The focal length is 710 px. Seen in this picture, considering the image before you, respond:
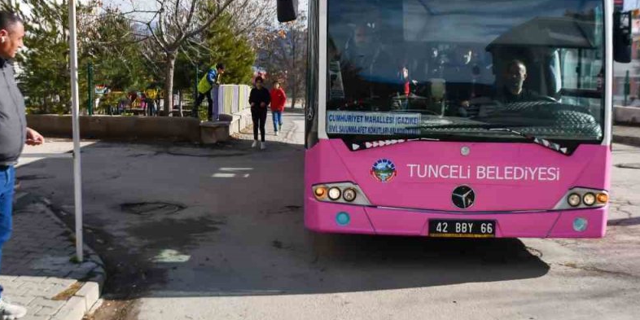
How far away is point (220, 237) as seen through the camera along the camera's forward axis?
8.01 metres

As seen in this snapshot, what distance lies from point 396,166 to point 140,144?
11819mm

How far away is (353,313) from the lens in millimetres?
5534

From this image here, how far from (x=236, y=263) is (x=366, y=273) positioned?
1279mm

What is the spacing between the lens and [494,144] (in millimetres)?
6205

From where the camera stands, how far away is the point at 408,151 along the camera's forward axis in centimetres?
623

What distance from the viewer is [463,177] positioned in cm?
624

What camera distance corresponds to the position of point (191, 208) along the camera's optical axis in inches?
378

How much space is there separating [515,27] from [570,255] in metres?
2.63

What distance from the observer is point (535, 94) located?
625 centimetres

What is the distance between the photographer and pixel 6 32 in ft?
14.1

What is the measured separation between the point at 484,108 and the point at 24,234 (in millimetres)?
4854

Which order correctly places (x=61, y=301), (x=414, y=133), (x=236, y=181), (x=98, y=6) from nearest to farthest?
(x=61, y=301) → (x=414, y=133) → (x=236, y=181) → (x=98, y=6)

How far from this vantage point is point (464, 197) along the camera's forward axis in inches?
247

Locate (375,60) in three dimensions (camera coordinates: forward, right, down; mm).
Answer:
(6247, 490, -874)

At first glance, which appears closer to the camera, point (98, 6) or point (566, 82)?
point (566, 82)

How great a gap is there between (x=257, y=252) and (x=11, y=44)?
3671 millimetres

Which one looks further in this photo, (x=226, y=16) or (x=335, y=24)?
(x=226, y=16)

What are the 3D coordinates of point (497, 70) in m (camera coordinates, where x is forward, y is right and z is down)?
(6.23, 1.54, -0.78)

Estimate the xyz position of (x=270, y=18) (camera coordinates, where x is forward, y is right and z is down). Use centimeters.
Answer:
(2503, -175, -502)

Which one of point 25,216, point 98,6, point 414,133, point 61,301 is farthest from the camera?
point 98,6

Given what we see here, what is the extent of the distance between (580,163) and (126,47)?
17.2 metres

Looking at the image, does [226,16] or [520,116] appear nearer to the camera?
[520,116]
